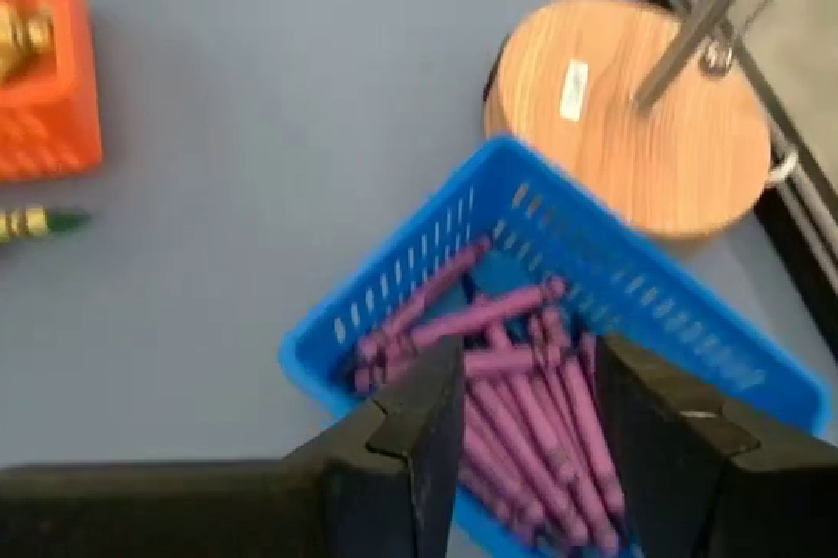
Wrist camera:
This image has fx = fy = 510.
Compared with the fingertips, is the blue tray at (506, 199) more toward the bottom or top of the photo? The blue tray at (506, 199) is closer to the top edge than the fingertips.
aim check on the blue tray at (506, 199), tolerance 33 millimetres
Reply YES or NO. YES.
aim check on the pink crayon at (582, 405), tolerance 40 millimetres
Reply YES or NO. NO.
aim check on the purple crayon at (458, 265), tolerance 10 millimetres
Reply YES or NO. NO.
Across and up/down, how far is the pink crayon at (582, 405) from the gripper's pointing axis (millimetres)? The gripper should go 29 millimetres right and 59 millimetres down.
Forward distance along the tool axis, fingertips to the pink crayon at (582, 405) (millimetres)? About 69 millimetres, forward only.
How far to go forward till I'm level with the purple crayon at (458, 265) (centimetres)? About 9.8 centimetres.
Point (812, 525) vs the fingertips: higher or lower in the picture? In the picture, point (812, 525) appears lower than the fingertips.
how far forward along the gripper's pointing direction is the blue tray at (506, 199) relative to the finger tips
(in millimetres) 104 millimetres more.
